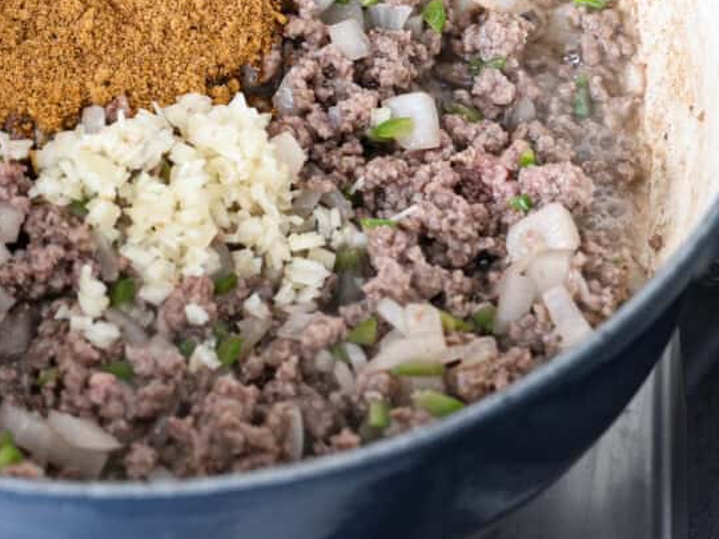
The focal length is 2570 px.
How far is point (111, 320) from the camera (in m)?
0.483
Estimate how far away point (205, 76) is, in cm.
51.2
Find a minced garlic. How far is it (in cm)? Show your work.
Location: (192, 200)
Opposite edges: (39, 155), (333, 238)
Size in the image = √((333 - 39)² + (238 - 155)²) = 305 px
Actual size ≈ 5.8 cm
Distance = focal length · actual size / size in the image = 2570 · 5.8 / 305 = 48.9 cm
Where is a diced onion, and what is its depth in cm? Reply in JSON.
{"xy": [57, 439], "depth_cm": 46.3}
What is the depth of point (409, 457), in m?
0.399
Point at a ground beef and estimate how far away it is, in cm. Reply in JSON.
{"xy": [216, 334], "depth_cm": 48.0}
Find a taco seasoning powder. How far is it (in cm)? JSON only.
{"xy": [67, 7], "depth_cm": 51.4}
